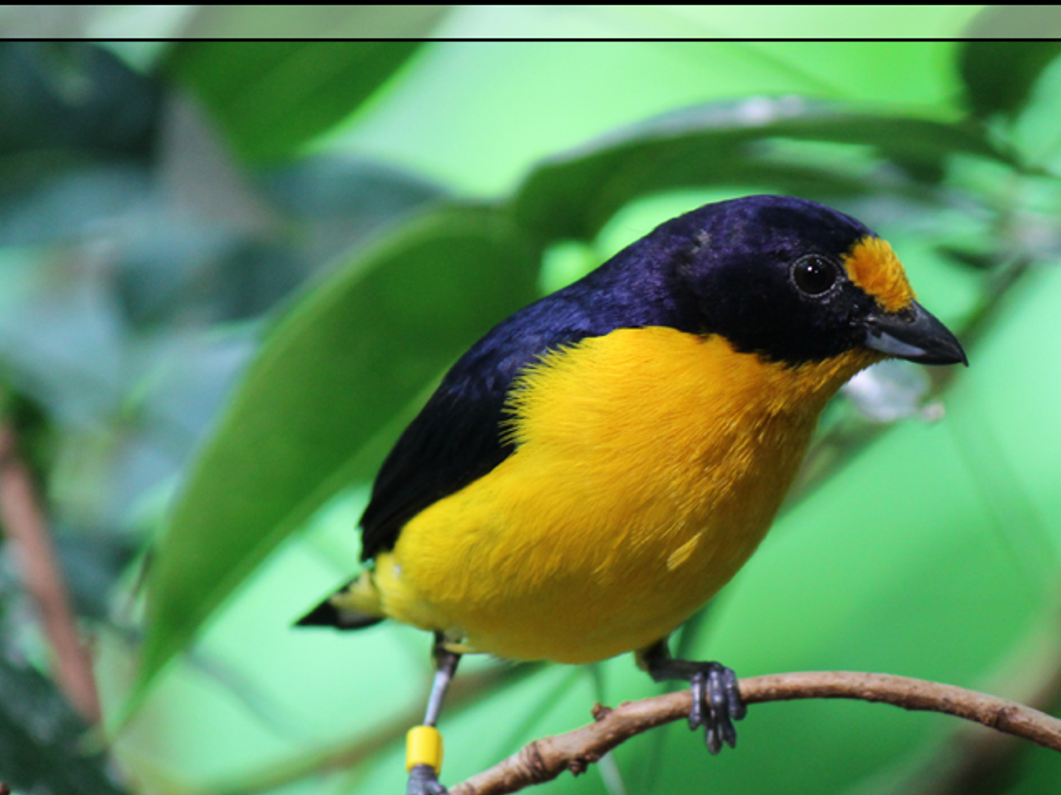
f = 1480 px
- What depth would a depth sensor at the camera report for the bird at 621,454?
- about 0.195 metres
